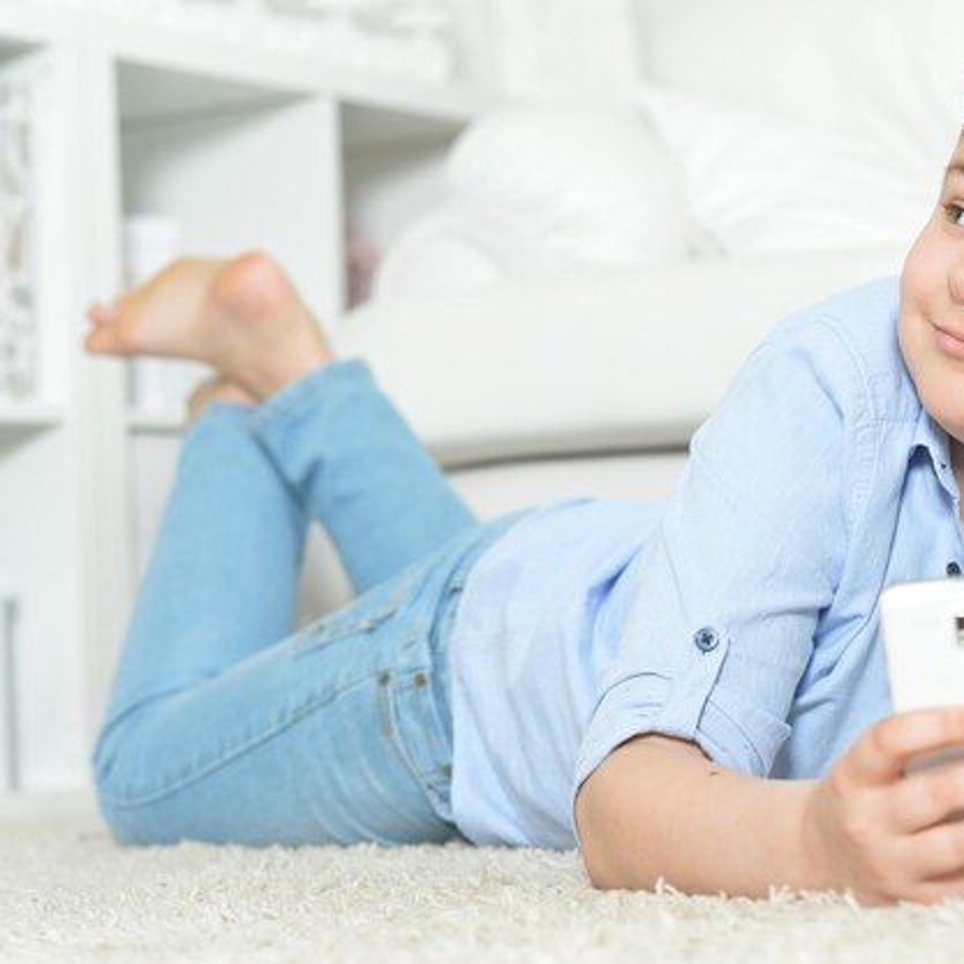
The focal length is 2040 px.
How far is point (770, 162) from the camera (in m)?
1.958
